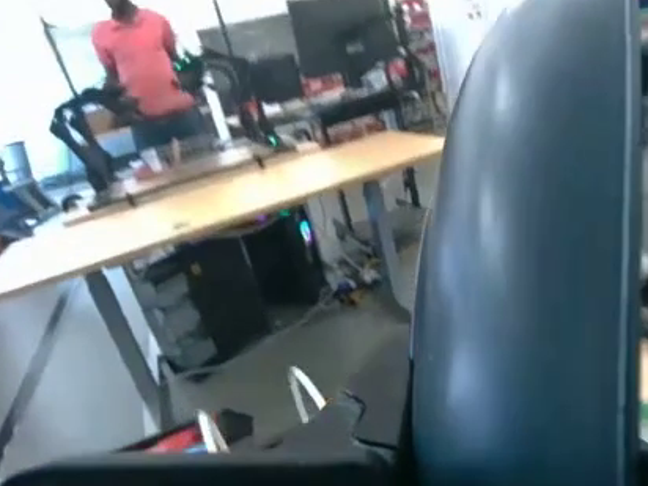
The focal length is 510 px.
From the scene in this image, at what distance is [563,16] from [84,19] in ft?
10.641

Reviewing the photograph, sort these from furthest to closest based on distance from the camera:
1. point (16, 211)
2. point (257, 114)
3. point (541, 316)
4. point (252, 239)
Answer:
1. point (16, 211)
2. point (257, 114)
3. point (252, 239)
4. point (541, 316)

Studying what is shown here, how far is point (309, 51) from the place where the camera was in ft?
9.116

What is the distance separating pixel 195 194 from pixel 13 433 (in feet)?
4.408

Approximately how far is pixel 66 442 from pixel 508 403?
252.7 centimetres

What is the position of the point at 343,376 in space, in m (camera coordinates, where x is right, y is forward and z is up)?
(0.086, 2.105, -0.555)

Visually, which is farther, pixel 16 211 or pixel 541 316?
pixel 16 211

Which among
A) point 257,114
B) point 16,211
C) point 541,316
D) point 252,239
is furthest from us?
point 16,211

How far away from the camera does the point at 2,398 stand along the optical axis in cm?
273.3

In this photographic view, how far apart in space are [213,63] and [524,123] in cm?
303.4

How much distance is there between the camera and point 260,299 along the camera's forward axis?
2.568 m

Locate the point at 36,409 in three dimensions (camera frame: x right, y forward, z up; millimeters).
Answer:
(-1337, 2540, -786)

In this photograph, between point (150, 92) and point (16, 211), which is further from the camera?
point (16, 211)

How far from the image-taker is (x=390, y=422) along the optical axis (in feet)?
0.209

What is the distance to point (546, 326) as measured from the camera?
0.057 metres

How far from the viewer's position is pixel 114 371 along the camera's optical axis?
2678mm

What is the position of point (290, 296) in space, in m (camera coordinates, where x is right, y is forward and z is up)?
(-0.172, 2.756, -0.286)

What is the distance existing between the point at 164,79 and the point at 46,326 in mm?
1835

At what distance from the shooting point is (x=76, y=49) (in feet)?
9.433

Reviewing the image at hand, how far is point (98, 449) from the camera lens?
2100 millimetres

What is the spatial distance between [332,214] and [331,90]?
0.850 metres

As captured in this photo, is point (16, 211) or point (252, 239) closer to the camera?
point (252, 239)

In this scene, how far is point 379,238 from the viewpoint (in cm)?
237.0
